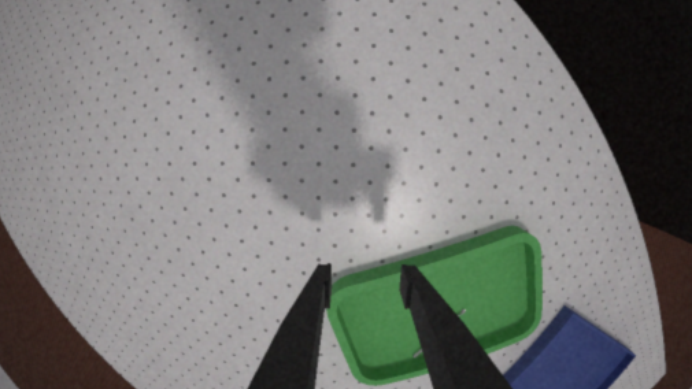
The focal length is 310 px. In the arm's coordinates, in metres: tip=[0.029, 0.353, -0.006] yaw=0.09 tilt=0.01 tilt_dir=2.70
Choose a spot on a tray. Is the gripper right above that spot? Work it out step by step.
Tray: pixel (469, 286)
Where the gripper would land: (362, 235)
Offset right in the image ≈ 0.084 m
Offset up in the image ≈ -0.041 m
Image right, in the arm's axes = (cos(yaw), sin(yaw)) = (cos(0.09), sin(0.09)) = (0.996, 0.090)
Image up, in the arm's axes = (-sin(yaw), cos(yaw)) = (-0.090, 0.996)
Move = offset right · image right + offset up · image up = 0.084 · (0.996, 0.090) + (-0.041) · (-0.090, 0.996) = (0.087, -0.033) m
New position = tip + move = (0.029, 0.353) + (0.087, -0.033) = (0.116, 0.320) m
Length of the move = √(0.087² + (-0.033)²) = 0.093 m
Lined up (within 0.02 m)? 0.093 ≥ 0.02, so no
